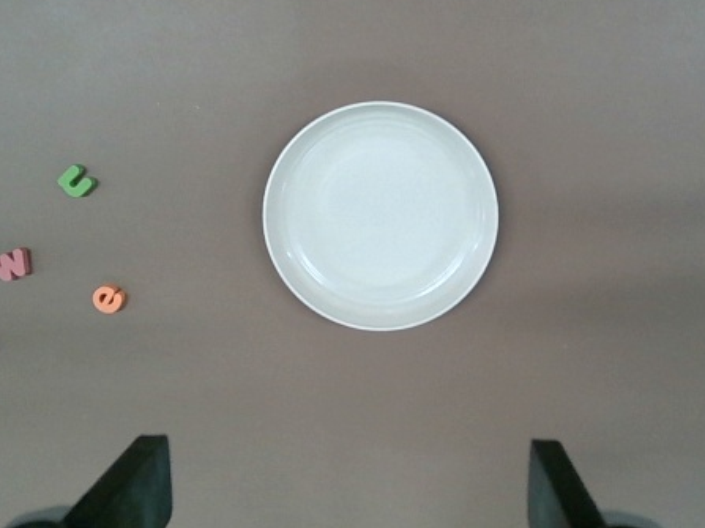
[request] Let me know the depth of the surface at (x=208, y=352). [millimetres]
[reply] 590 millimetres
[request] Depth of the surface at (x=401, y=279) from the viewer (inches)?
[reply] 21.6 inches
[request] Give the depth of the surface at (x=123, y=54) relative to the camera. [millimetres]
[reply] 517 millimetres
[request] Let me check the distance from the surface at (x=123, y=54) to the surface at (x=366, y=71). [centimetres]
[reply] 20.5 centimetres
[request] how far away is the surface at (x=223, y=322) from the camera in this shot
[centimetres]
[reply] 58.0 centimetres
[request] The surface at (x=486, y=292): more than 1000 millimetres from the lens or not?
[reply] No
